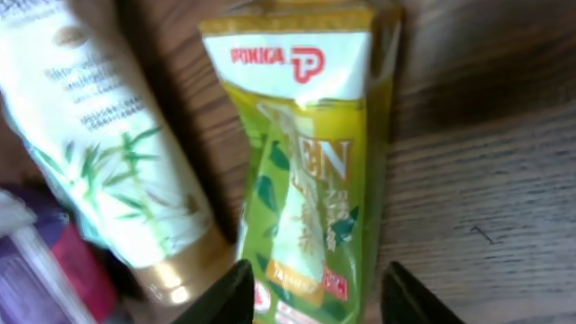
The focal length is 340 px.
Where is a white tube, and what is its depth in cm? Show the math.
Location: (101, 146)
Edges: (33, 159), (156, 102)
Size in pixels = sqrt((156 - 33)^2 + (159 - 102)^2) = 136 px
Actual size ≈ 5.8 cm
Depth = focal length * actual size / size in pixels = 340 * 5.8 / 136 = 14.5 cm
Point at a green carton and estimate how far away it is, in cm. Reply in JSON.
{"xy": [310, 167], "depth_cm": 10.2}
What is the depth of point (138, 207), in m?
0.152
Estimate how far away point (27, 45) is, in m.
0.130
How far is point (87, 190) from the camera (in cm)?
14.8
